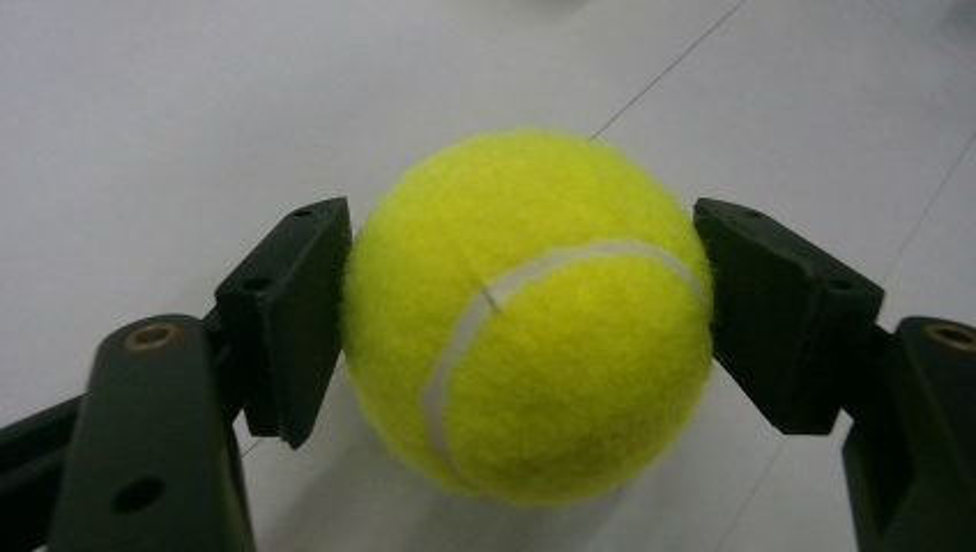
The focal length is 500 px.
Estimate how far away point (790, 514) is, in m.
0.119
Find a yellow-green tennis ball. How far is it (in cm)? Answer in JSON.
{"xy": [525, 309], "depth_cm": 6.0}
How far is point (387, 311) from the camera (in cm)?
6.8
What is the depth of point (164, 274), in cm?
12.0
